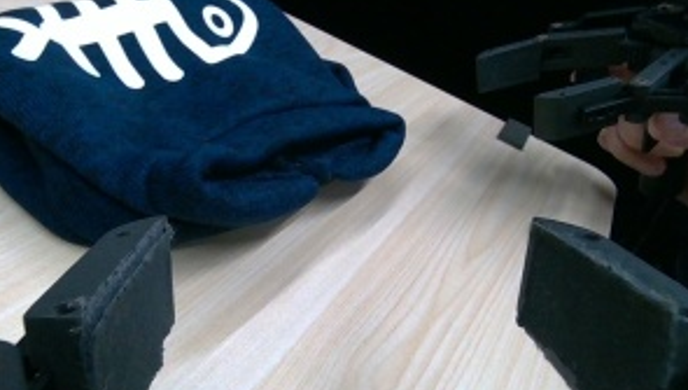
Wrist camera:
Let me know the depth of the garment located at <148, 113>. (Unit: centimeters) A rough figure will do. Answer in a sentence.
The scene depth at the garment located at <148, 113> is 21 centimeters.
Tell me the distance from the viewpoint to the spot at pixel <110, 202>. (Unit: centimeters) A rough figure will do. Answer in a sentence.
The range from the camera to the spot at pixel <110, 202> is 18 centimeters.
Give me the difference in range between the spot at pixel <432, 145> and the spot at pixel <472, 241>, the first being farther. (Unit: centimeters) A rough figure will do. Answer in a sentence.
The range offset of the spot at pixel <432, 145> beyond the spot at pixel <472, 241> is 8 centimeters.
